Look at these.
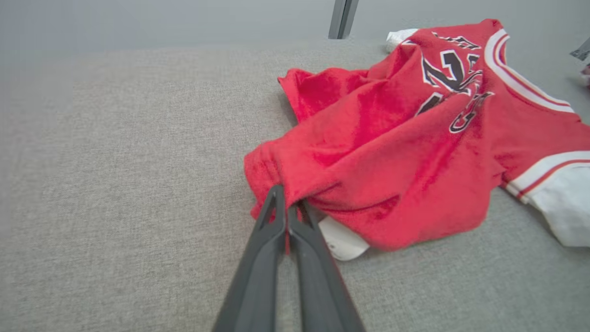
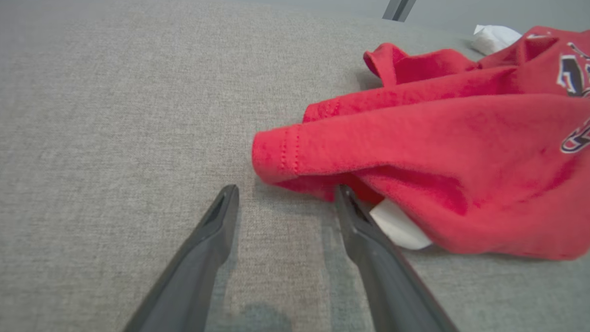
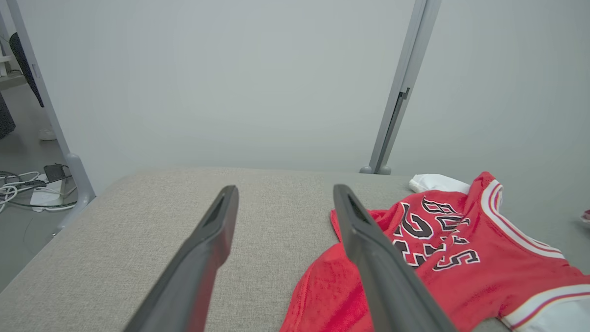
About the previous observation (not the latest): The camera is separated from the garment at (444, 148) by 0.093 metres.
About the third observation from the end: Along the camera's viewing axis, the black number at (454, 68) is 0.212 metres out.
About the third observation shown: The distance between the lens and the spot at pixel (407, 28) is 0.631 metres.
